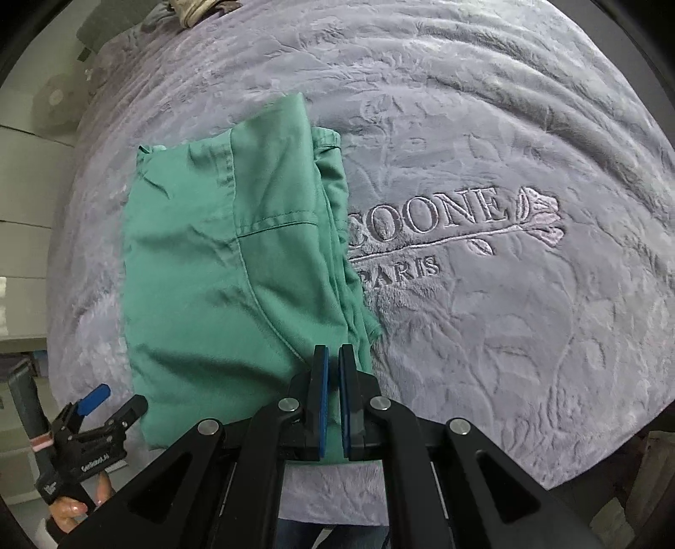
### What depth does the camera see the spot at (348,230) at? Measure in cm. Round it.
Roughly 19 cm from the viewpoint.

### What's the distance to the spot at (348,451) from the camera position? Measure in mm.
It's about 63 mm away.

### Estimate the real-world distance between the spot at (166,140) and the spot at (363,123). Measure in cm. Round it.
That's roughly 28 cm.

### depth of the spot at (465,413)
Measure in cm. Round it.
I'd estimate 14 cm.

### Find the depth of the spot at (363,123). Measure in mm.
Roughly 185 mm from the viewpoint.

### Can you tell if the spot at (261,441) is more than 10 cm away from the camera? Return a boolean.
false

